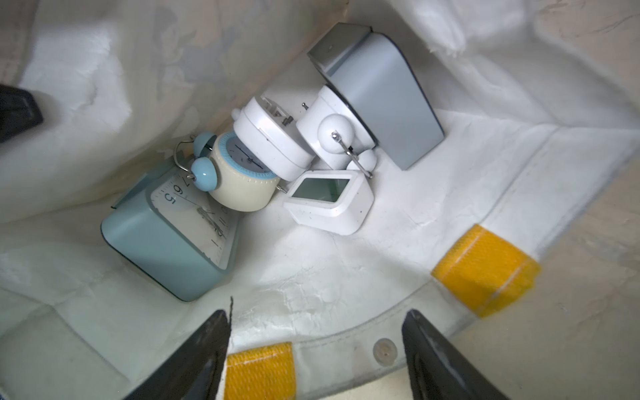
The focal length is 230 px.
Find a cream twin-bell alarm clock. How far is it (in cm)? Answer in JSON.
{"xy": [239, 184], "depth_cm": 23.5}
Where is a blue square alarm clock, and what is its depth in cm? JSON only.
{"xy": [165, 239], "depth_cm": 17.4}
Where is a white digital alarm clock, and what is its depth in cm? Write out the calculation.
Location: (328, 205)
Edge pixels: (321, 229), (337, 170)
Size in the image = √((337 - 321)² + (229 - 170)²) = 61 px
Physical size ≈ 5.6 cm
Distance = focal length · physical size / size in the image = 230 · 5.6 / 61 = 21.1 cm
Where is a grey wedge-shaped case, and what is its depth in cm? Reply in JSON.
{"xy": [381, 103], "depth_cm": 15.9}
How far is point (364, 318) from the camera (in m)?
0.151
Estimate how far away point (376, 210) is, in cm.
21.0
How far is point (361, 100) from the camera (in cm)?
15.7
